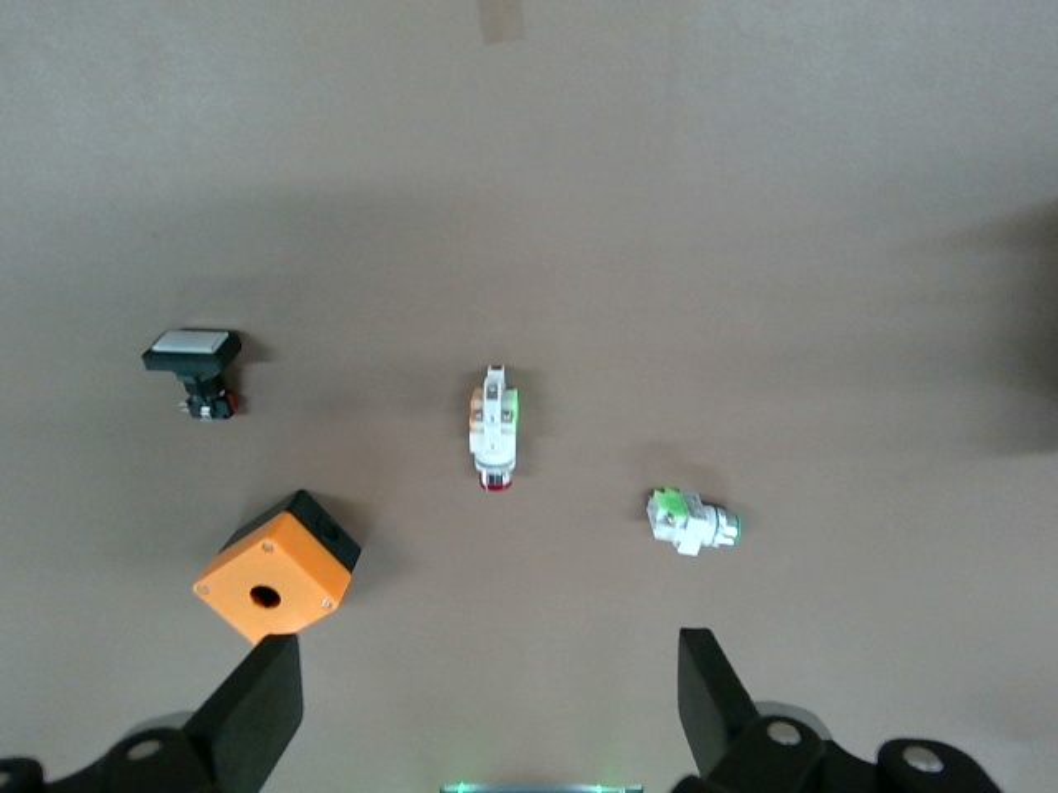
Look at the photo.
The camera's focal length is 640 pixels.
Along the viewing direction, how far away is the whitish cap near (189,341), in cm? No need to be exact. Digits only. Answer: 41
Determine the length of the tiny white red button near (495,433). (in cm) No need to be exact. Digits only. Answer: 8
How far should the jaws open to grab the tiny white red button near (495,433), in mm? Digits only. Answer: 31
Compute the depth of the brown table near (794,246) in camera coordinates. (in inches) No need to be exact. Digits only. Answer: 16
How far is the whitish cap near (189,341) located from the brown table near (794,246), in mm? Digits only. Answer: 390
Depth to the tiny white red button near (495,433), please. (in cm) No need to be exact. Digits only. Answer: 42
